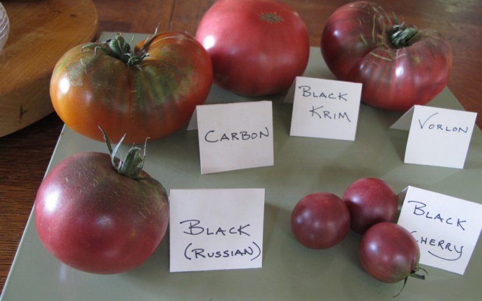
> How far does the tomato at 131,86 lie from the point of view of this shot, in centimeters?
Roughly 40.7 centimeters.
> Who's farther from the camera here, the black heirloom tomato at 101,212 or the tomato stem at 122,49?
The tomato stem.
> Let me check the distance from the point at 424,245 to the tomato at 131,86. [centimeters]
Roughly 20.5 centimeters.
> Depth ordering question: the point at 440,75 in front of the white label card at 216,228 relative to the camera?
No.
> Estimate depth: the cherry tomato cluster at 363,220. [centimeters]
Roughly 39.5 centimeters.
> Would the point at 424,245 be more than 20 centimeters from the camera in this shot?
Yes.
